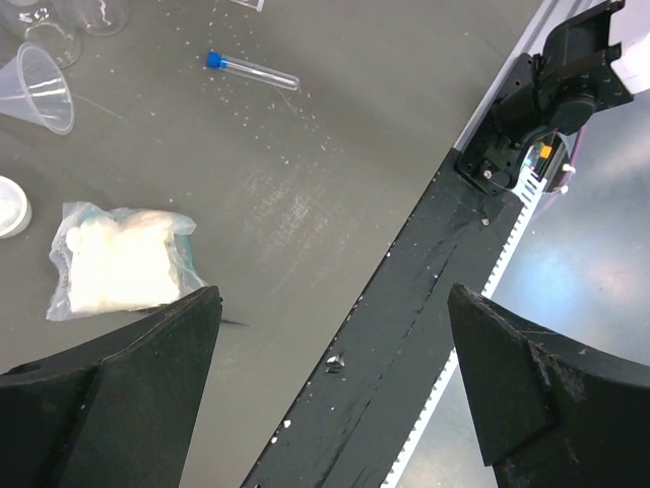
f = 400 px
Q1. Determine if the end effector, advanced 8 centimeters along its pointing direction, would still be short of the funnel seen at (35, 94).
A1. Yes

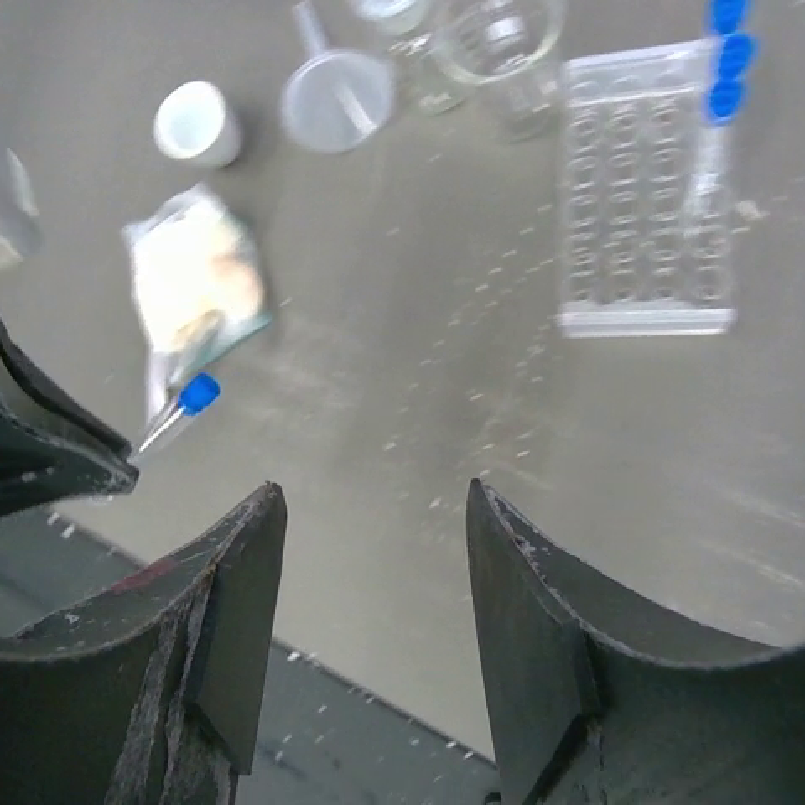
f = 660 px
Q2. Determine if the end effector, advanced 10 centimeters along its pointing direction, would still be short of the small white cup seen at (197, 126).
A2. Yes

